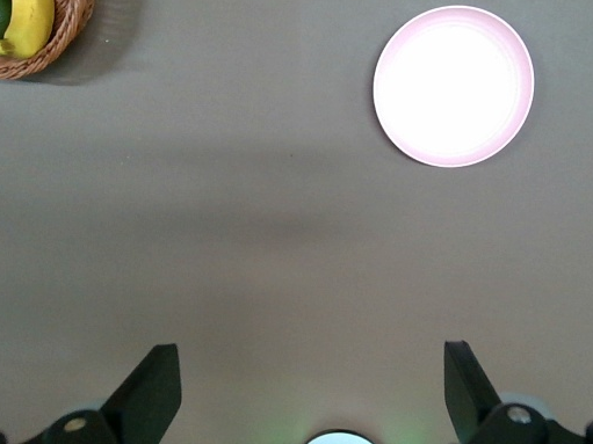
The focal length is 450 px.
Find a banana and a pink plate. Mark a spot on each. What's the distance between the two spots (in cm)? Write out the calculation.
Banana: pixel (33, 4), depth ≈ 53.6 cm
Pink plate: pixel (453, 86), depth ≈ 56.7 cm
Difference in the image plane ≈ 52.1 cm
Depth difference = 56.7 - 53.6 = 3.1 cm
Distance = sqrt(difference in the image plane^2 + depth difference^2) = sqrt(52.1^2 + 3.1^2) = 52.2 cm
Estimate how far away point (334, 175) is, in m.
0.610
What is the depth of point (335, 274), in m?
0.638
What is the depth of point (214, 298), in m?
0.659
